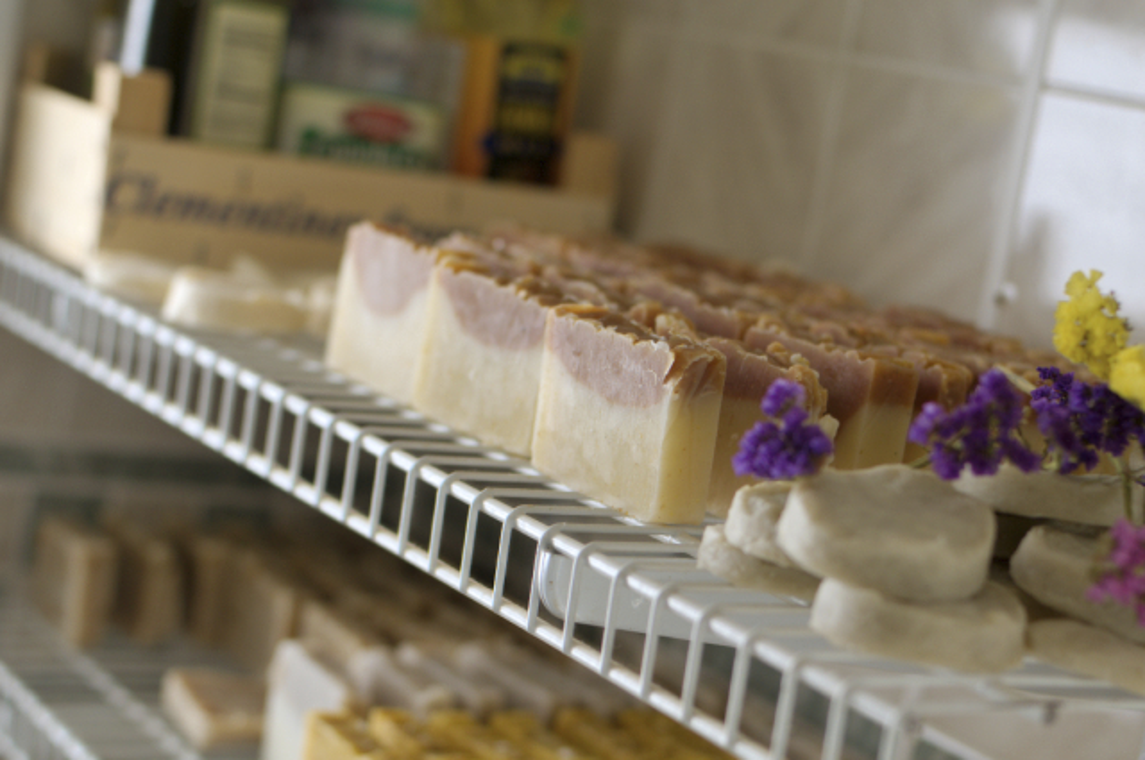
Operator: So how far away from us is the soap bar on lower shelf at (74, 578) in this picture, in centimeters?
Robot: 116 cm.
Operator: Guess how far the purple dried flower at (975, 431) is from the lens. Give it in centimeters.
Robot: 63 cm.
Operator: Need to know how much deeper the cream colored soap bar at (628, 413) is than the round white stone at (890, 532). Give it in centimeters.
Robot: 12 cm.
